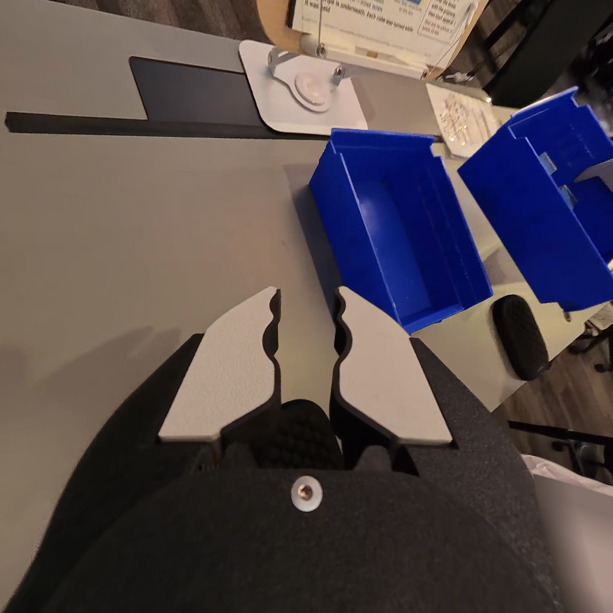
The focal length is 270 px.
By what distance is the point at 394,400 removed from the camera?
7.2 centimetres

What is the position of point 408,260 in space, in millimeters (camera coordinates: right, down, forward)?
(195, -86, 501)

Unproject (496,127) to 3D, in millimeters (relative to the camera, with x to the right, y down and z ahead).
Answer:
(556, -520, 770)

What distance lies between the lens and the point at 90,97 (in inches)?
12.83

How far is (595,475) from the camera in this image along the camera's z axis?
1697mm

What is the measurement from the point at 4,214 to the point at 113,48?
262 mm

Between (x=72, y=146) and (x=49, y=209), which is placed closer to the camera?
(x=49, y=209)

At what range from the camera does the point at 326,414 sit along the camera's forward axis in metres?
0.369

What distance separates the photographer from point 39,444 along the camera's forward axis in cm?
24.5

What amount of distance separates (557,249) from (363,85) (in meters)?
0.481

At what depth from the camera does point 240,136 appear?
40.4cm

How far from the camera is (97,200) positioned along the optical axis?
0.306m

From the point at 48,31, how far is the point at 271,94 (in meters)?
0.277

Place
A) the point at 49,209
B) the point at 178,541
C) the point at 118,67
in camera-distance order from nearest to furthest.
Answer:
the point at 178,541
the point at 49,209
the point at 118,67

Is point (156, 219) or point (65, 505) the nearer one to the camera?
point (65, 505)

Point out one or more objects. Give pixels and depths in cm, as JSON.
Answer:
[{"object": "dark panel", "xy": [191, 91], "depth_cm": 38.5}, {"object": "printed sheet", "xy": [370, 9], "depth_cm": 31.1}, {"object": "black chair armrest", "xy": [519, 335], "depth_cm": 57.0}]

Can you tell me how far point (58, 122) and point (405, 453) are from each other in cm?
45.9

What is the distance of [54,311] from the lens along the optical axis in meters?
0.269
